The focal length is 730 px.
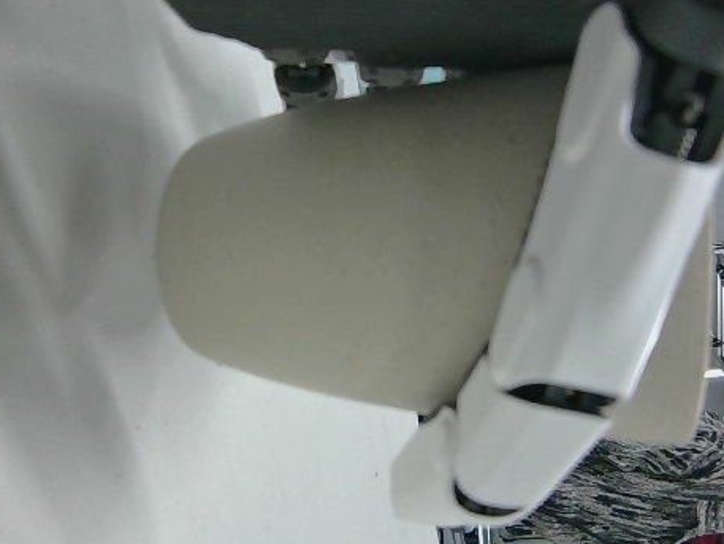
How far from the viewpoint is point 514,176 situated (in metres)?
0.108

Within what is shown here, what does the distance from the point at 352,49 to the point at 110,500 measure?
0.381 feet

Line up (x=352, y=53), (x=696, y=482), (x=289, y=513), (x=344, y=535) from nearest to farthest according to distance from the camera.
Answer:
(x=352, y=53)
(x=289, y=513)
(x=344, y=535)
(x=696, y=482)

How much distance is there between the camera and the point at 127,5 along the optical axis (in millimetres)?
195

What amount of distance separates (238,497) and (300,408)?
0.236 ft

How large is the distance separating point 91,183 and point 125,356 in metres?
0.042

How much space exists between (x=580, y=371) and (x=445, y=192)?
37 millimetres

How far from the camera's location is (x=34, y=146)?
0.152 metres

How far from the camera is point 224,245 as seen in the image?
0.437 feet

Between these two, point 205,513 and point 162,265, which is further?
point 205,513

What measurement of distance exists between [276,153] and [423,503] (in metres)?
0.066

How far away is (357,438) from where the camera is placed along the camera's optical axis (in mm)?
395

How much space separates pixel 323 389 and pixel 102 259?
68 mm

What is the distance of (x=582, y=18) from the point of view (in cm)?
9.0

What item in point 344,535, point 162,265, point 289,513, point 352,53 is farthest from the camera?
point 344,535

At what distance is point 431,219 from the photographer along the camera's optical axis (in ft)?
0.374

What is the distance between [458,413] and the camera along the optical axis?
0.113 metres

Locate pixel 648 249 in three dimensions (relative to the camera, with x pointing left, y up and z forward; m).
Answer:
(-0.032, 0.002, 0.081)

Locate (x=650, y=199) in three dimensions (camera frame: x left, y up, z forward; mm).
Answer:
(-31, 8, 77)

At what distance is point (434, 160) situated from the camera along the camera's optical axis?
0.378 feet

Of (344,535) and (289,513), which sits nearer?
(289,513)

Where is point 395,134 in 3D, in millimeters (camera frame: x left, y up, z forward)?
(-6, 23, 121)
